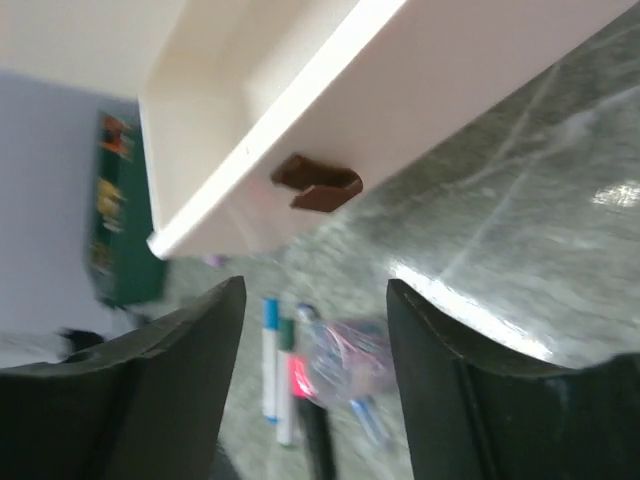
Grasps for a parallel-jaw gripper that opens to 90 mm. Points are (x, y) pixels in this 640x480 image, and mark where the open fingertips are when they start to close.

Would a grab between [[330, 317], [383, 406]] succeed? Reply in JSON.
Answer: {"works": true}

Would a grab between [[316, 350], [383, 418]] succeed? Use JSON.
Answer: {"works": true}

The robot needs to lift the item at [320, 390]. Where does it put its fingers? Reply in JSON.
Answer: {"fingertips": [[343, 305], [368, 412]]}

